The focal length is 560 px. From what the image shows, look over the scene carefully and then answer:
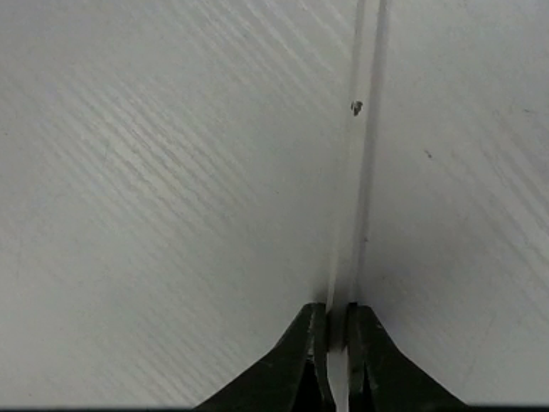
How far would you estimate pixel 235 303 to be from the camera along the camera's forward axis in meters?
0.150

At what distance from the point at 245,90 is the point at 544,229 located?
0.079 metres

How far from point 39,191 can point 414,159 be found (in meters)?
0.095

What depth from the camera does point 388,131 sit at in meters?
0.130

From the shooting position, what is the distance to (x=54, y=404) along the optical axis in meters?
0.170

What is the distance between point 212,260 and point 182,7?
0.061m

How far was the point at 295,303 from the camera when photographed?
0.484 feet

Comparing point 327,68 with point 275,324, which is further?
point 275,324

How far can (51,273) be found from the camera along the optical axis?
156mm

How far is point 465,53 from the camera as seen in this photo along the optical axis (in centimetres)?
12.2

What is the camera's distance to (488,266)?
0.446ft

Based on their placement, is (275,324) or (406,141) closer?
(406,141)

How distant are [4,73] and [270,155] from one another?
66mm

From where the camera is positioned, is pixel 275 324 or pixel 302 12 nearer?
pixel 302 12

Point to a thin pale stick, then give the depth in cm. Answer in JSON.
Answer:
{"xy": [367, 114], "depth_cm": 13.0}

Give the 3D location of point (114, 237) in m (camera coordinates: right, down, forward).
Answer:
(-0.041, 0.008, 0.150)

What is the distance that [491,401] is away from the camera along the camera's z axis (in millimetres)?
147

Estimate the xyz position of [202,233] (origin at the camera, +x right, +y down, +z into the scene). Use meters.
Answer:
(-0.018, 0.007, 0.146)
